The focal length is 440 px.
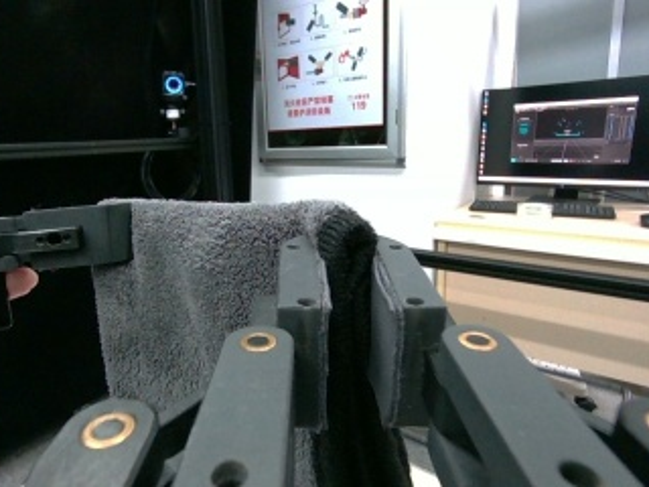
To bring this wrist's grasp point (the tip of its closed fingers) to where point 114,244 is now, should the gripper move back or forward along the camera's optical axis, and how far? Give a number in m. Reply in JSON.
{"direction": "forward", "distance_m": 0.061}

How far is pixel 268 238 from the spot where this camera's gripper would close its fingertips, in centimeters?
2.1

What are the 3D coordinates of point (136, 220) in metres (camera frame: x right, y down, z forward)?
(-0.076, -0.009, 0.174)

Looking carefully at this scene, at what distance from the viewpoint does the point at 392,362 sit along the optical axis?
0.081 m

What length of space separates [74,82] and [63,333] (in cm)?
79.9

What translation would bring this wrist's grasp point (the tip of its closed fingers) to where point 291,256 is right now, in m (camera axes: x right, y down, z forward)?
(-0.010, -0.004, -0.017)

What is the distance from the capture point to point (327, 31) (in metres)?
1.525

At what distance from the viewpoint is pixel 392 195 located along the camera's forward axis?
153.8cm

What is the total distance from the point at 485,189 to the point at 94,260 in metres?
1.850

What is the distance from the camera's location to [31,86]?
114.6cm

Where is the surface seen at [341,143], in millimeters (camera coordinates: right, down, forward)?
(59, -360, 1589)

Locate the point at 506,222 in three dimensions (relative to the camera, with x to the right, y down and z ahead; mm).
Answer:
(575, -68, 1433)

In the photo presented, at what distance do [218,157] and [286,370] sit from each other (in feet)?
5.155

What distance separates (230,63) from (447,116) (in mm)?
782

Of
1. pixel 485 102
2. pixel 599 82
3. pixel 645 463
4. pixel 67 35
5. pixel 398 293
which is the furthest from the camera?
pixel 485 102

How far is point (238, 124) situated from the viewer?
5.109 ft

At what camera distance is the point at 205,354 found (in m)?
0.140

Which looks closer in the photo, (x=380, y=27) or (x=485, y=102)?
(x=380, y=27)

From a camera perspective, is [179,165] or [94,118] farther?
[179,165]

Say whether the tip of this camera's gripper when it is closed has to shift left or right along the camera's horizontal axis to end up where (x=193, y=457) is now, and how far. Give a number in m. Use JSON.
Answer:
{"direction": "left", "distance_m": 0.017}

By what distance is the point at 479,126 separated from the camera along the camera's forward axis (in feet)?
5.797

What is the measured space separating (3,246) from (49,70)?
1.300 m

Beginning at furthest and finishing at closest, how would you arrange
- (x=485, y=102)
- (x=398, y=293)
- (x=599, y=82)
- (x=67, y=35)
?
(x=485, y=102) → (x=599, y=82) → (x=67, y=35) → (x=398, y=293)

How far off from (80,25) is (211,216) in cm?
142.7

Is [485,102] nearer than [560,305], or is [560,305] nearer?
[560,305]

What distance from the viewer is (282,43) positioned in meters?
1.635

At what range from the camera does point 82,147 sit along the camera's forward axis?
1235 millimetres
